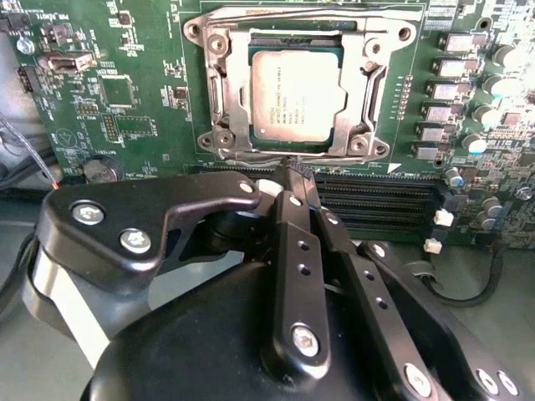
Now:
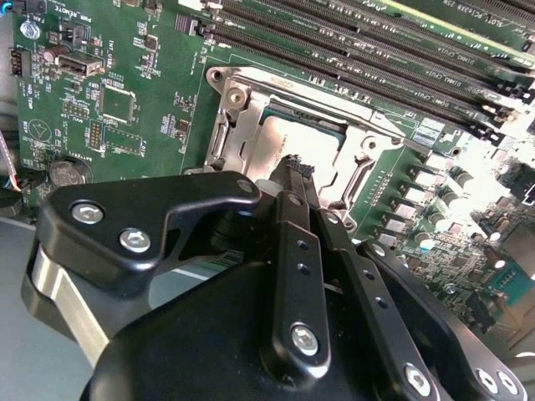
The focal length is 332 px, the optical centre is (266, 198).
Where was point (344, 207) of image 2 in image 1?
[368, 130]
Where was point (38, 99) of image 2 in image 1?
[54, 109]
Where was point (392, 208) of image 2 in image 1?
[424, 116]
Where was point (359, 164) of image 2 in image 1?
[369, 77]
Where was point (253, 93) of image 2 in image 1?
[232, 33]
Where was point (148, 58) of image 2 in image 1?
[127, 35]
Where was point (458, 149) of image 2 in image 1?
[486, 21]
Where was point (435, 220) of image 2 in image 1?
[480, 116]
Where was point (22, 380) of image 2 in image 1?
hidden
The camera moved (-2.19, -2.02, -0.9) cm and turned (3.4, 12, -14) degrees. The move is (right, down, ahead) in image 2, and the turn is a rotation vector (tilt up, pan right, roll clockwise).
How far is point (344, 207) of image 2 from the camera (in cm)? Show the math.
Match in image 1: (368, 130)
Lens distortion: small
Corrected for the turn = (368, 130) rotated by (-3.4, -12, 14) degrees = (306, 170)
Shift in x = 306 − 344 = -38 px
Pixels from centre = 306 − 266 = 40 px
Depth = (focal length × move right − pixels from centre × move ahead) ÷ shift = (332 × (-2.19) − 40 × (-0.9)) ÷ (-38) = (-727.08 − (-36)) ÷ (-38) = -691.08 ÷ (-38) = 18.2 cm
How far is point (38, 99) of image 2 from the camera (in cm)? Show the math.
Match in image 1: (54, 109)
Lens distortion: small
Corrected for the turn = (54, 109) rotated by (-3.4, -12, 14) degrees = (-22, 52)
Shift in x = -22 − 38 = -60 px
Pixels from centre = -22 − 266 = -288 px
Depth = (focal length × move right − pixels from centre × move ahead) ÷ shift = (332 × (-2.19) − (-288) × (-0.9)) ÷ (-60) = (-727.08 − 259.2) ÷ (-60) = -986.28 ÷ (-60) = 16.4 cm
